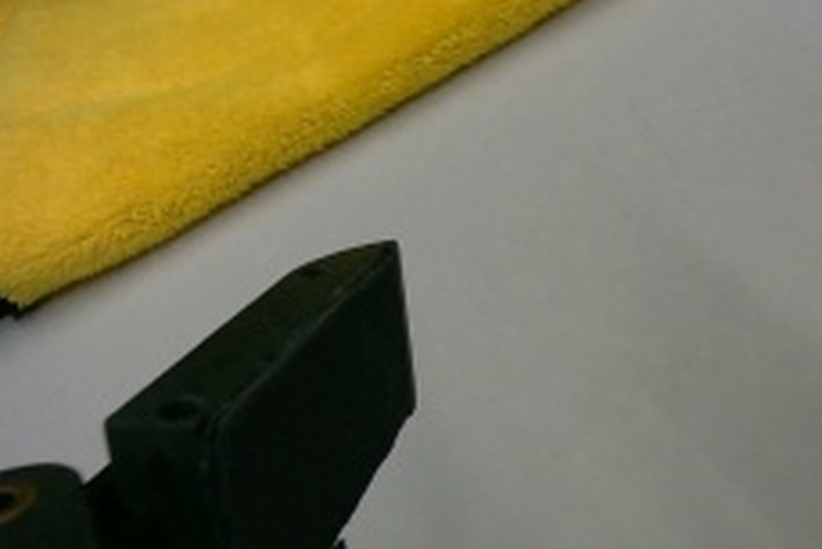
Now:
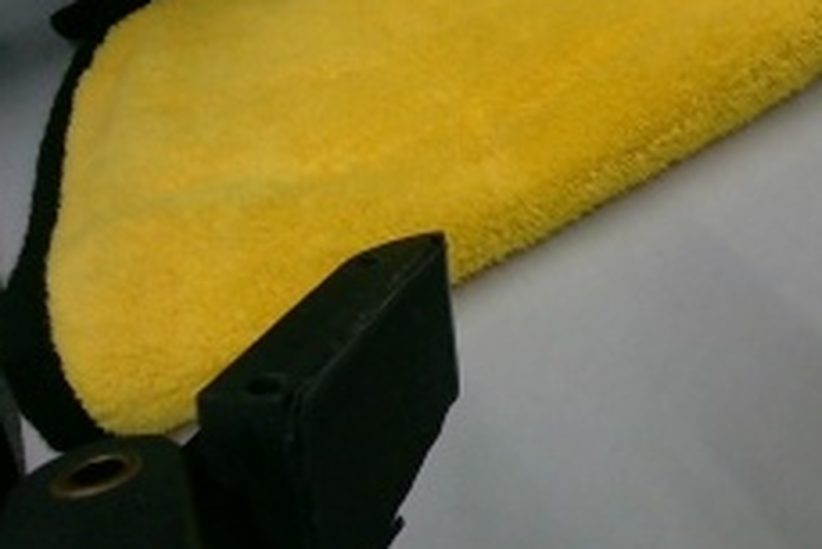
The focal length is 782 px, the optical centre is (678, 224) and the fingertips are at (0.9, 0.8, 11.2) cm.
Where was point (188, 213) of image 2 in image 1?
[55, 123]
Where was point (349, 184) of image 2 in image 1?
[193, 93]
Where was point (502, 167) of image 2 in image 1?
[315, 72]
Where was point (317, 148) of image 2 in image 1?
[170, 72]
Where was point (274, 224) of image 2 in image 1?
[127, 125]
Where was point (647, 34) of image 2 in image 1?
out of view
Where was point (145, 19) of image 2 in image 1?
out of view
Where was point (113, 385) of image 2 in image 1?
out of view
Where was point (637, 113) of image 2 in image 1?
[422, 24]
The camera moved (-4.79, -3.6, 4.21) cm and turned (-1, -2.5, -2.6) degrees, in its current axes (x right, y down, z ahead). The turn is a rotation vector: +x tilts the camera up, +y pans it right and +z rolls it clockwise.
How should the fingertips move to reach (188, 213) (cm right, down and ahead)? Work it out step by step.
Match in image 1: (55, 123)
Lens distortion: small
Without the rotation = (55, 123) rotated by (1, 2.5, 2.6) degrees = (113, 86)
Disparity in y = 86 - 213 = -127 px
Pixels from centre = 86 - 224 = -138 px
Depth = (focal length * move down - pixels from centre * move ahead) / disparity = (782 * (-3.6) - (-138) * 4.21) / (-127) = (-2815.2 - (-580.98)) / (-127) = -2234.22 / (-127) = 17.6 cm
Right of the camera = (x - centre x) * depth / focal length = (188 - 678) * 17.6 / 782 = -11.0 cm
Down from the camera = (y - centre y) * depth / focal length = (213 - 224) * 17.6 / 782 = -0.2 cm
From the fingertips = (right, down, depth) - fingertips = (-11.0, -0.2, 17.6) - (0.9, 0.8, 11.2) = (-11.9, -1.0, 6.4) cm
If I closed now, would that point be between the fingertips? no
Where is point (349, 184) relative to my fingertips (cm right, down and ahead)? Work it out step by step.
Match in image 1: (193, 93)
Lens distortion: small
Without the rotation = (193, 93) rotated by (1, 2.5, 2.6) degrees = (244, 62)
Disparity in y = 62 - 184 = -122 px
Pixels from centre = 62 - 224 = -162 px
Depth = (focal length * move down - pixels from centre * move ahead) / disparity = (782 * (-3.6) - (-162) * 4.21) / (-122) = (-2815.2 - (-682.02)) / (-122) = -2133.18 / (-122) = 17.5 cm
Right of the camera = (x - centre x) * depth / focal length = (349 - 678) * 17.5 / 782 = -7.4 cm
Down from the camera = (y - centre y) * depth / focal length = (184 - 224) * 17.5 / 782 = -0.9 cm
From the fingertips = (right, down, depth) - fingertips = (-7.4, -0.9, 17.5) - (0.9, 0.8, 11.2) = (-8.3, -1.7, 6.3) cm
If I closed now, would that point be between the fingertips? no
